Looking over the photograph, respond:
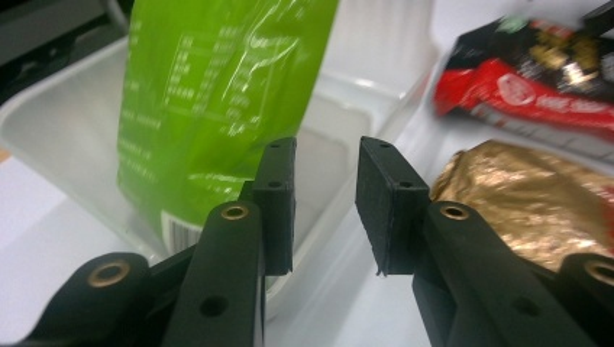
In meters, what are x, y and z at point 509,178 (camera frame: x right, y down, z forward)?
(0.113, 0.003, 0.173)

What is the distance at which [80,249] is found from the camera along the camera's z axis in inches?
7.78

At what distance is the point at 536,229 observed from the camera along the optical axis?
0.156 meters

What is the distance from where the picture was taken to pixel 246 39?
122 mm

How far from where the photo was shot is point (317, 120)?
260mm

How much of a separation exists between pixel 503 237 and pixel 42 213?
0.289m

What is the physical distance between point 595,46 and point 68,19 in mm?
1758

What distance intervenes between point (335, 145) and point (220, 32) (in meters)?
0.134

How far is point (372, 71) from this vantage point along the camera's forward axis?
0.980 feet

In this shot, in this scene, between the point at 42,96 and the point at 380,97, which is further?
the point at 380,97

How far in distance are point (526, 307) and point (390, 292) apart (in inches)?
4.89

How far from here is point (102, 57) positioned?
163 mm

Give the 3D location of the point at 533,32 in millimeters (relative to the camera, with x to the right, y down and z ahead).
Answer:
(189, -117, 258)

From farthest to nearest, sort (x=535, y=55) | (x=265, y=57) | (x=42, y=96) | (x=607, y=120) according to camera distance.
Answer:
(x=535, y=55) → (x=607, y=120) → (x=42, y=96) → (x=265, y=57)

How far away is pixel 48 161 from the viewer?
0.157 metres

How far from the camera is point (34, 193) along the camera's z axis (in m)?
0.229

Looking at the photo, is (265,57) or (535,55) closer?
(265,57)
